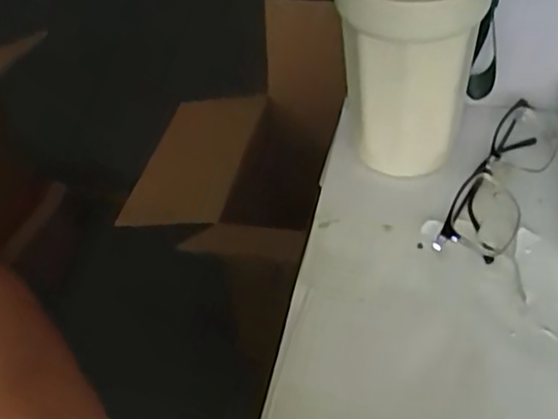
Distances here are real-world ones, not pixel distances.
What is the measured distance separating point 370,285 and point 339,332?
0.032m

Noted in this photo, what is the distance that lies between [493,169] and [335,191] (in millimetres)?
103

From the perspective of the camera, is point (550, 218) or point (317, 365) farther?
point (550, 218)

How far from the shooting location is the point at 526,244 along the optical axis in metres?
0.381

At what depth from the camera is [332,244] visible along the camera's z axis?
396mm

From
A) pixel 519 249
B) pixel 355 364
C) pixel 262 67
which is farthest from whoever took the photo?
pixel 262 67

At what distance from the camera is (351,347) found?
1.130 ft

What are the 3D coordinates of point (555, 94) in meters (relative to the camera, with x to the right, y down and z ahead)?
(0.201, -0.084, 0.466)

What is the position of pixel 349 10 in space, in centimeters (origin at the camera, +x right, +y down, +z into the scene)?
(3.8, -10.7, 35.1)

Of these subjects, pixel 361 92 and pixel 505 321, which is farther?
pixel 361 92

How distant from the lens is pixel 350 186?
433 mm

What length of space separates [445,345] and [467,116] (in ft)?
0.691

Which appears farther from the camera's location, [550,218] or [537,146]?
[537,146]

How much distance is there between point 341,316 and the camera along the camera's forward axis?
1.168 feet

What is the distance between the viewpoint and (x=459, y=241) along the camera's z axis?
14.88 inches

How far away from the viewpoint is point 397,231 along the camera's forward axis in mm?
398

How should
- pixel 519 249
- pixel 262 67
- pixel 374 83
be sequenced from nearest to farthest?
1. pixel 519 249
2. pixel 374 83
3. pixel 262 67

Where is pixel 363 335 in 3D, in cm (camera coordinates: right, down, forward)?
(4.5, 6.7, 34.9)

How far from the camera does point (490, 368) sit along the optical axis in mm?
327

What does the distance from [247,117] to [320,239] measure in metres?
0.684

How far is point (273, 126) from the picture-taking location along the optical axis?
3.392 feet

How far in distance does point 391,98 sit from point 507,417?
0.214 metres

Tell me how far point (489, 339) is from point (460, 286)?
36 millimetres
